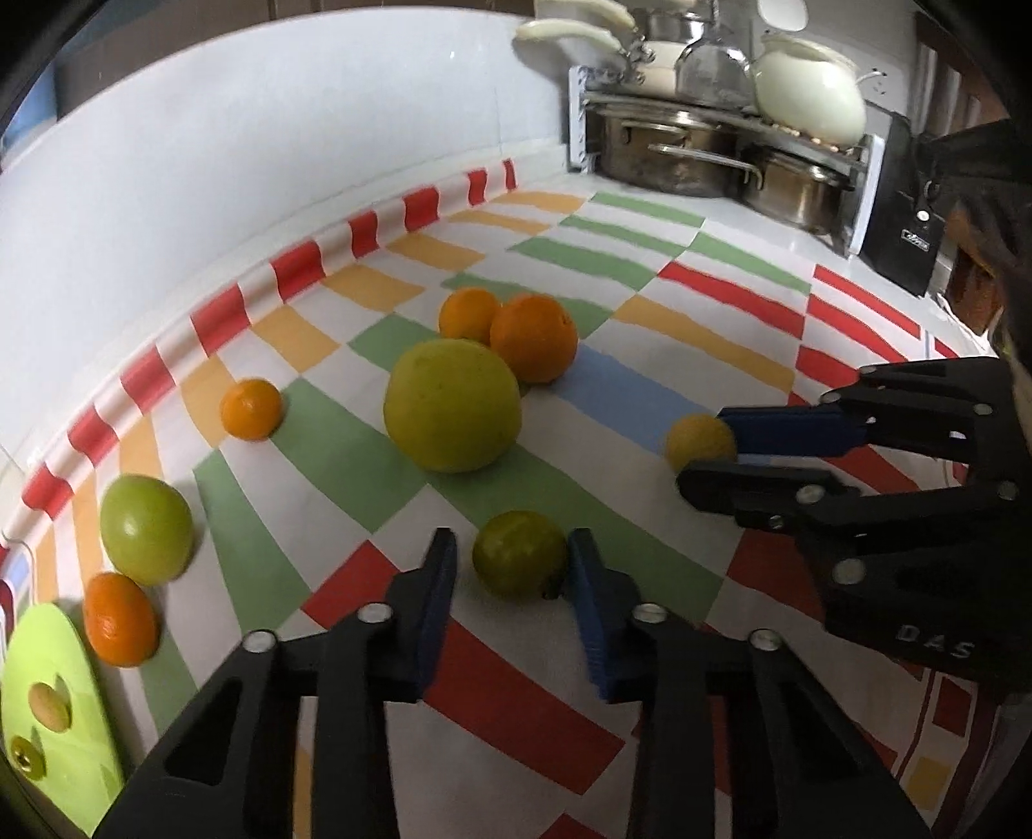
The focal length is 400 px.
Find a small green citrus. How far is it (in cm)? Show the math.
Location: (518, 552)
Edges: (471, 555), (567, 555)
Size in pixels = 567 − 471 = 96 px
True size ≈ 2.8 cm
Distance from the camera = focal length × true size ÷ size in pixels = 400 × 2.8 ÷ 96 = 11.7 cm
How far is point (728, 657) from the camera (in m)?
0.064
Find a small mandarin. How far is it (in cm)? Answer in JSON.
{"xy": [253, 410], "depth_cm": 16.1}
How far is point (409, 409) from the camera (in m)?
0.126
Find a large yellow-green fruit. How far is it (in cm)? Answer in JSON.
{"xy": [451, 406], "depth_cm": 12.6}
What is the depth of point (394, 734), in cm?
9.1
